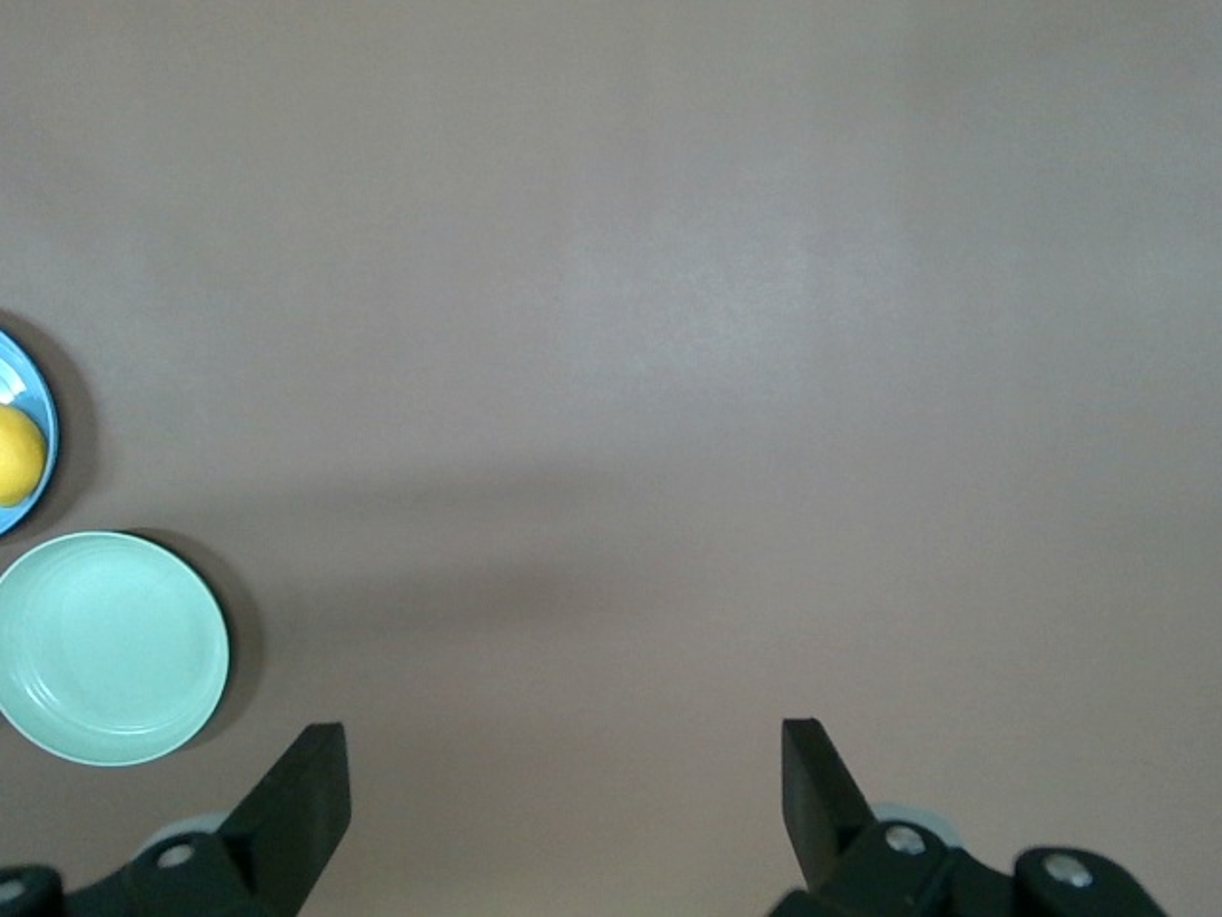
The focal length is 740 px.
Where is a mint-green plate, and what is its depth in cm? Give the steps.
Position in the image: (111, 629)
Opposite edges: (114, 533), (114, 765)
Apparent size = 765 - 533 = 232 px
Real size ≈ 19.4 cm
Distance = focal length × real size / apparent size = 740 × 19.4 / 232 = 61.9 cm
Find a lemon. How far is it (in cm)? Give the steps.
Position in the image: (23, 447)
Opposite edges: (23, 413), (23, 499)
Apparent size = 499 - 413 = 86 px
Real size ≈ 6.6 cm
Distance = focal length × real size / apparent size = 740 × 6.6 / 86 = 56.8 cm
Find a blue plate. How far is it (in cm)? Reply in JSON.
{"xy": [23, 390], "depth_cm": 57.9}
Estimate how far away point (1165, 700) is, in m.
0.639
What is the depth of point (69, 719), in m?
0.614
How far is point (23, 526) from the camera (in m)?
0.607
